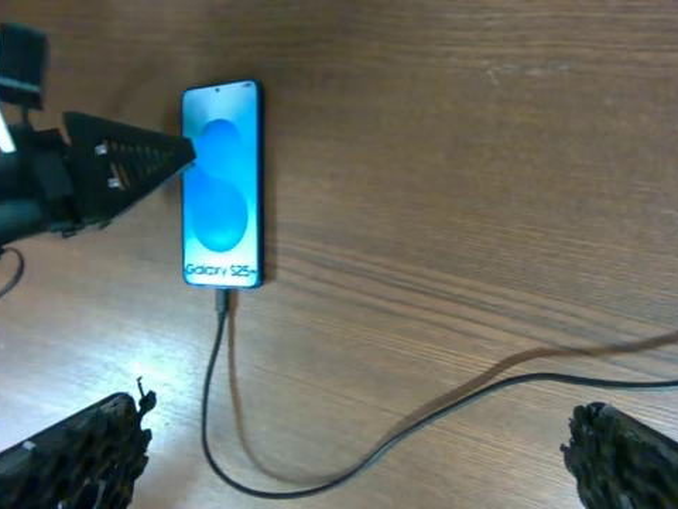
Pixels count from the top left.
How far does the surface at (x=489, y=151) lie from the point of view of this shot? Around 288 millimetres.
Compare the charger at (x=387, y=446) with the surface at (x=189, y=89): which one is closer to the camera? The charger at (x=387, y=446) is nearer.
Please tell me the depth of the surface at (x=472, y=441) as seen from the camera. About 297 millimetres from the camera.
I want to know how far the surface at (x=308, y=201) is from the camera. It's 342 millimetres away.
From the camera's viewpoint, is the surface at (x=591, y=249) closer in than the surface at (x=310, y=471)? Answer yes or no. yes
